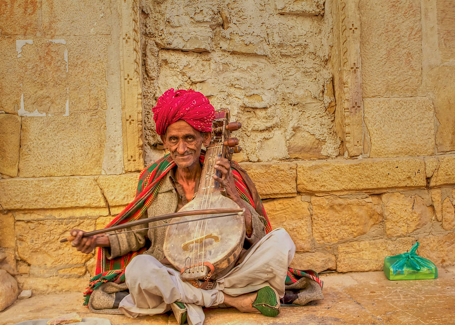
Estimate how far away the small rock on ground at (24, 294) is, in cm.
302.7
